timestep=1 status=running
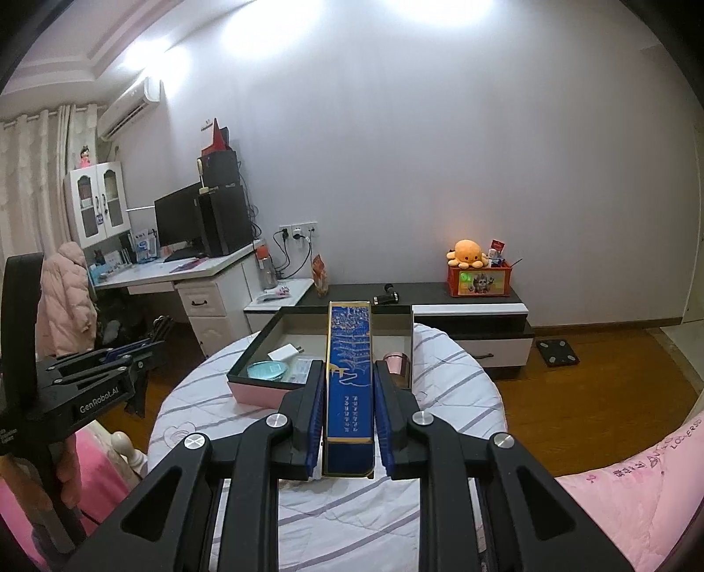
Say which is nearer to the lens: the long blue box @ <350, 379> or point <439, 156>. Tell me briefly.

Should be the long blue box @ <350, 379>.

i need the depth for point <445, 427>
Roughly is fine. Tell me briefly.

Estimated at 3 inches.

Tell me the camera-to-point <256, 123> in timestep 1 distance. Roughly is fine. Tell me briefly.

Around 51 inches.

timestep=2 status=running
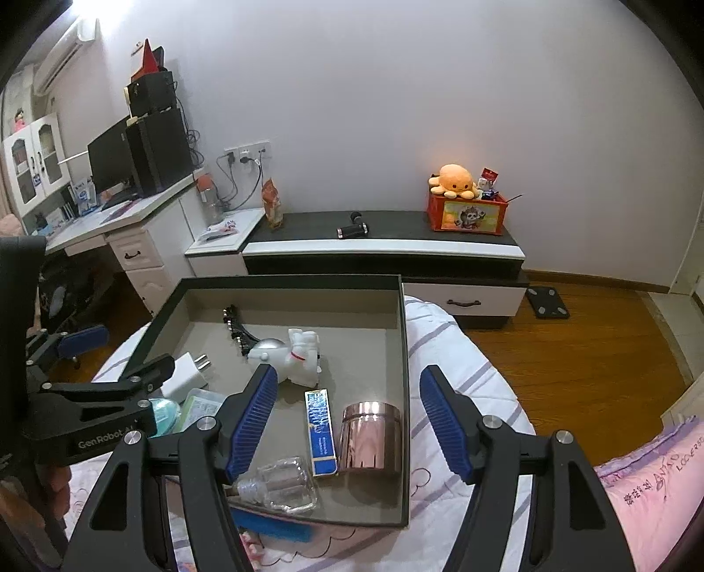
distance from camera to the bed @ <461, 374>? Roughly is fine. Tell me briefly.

10 inches from the camera.

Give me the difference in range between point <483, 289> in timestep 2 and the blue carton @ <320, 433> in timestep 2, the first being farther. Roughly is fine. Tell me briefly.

Point <483, 289> in timestep 2 is 32 inches farther back.

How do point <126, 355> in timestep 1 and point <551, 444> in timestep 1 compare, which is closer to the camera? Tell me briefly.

Pretty sure it's point <126, 355> in timestep 1.

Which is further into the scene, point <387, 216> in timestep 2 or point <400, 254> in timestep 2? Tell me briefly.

Point <387, 216> in timestep 2 is further.

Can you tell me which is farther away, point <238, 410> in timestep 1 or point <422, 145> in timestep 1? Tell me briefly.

Point <422, 145> in timestep 1 is more distant.

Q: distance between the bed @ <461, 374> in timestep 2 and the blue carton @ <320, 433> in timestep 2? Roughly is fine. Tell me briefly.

About 6 inches apart.

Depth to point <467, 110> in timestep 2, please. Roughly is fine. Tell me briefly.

Depth: 34 inches.

